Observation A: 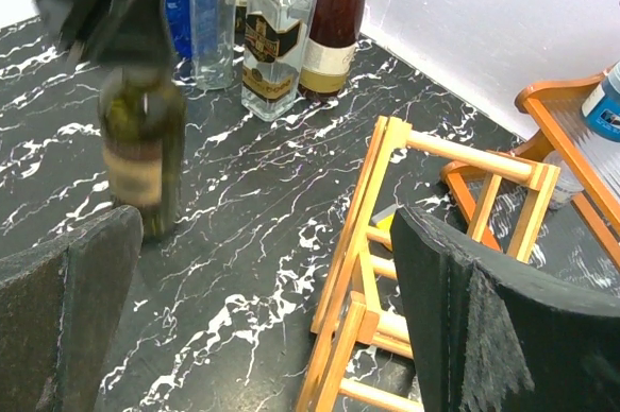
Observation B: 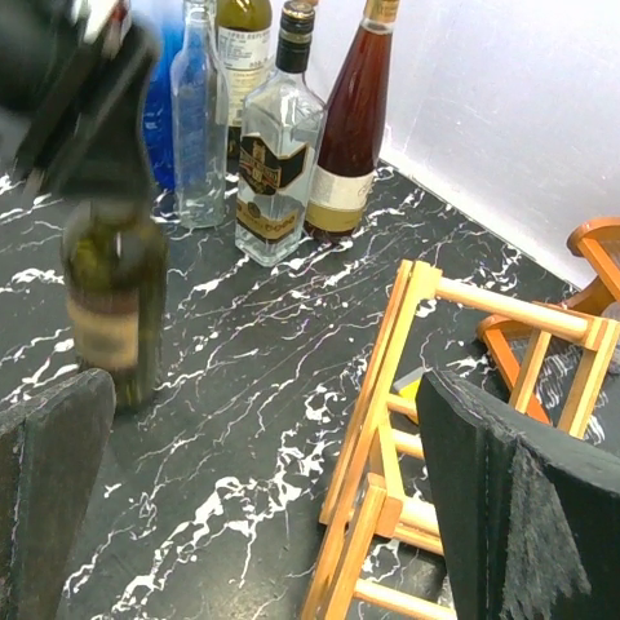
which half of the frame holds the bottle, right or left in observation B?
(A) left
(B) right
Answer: A
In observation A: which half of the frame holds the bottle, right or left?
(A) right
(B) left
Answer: B
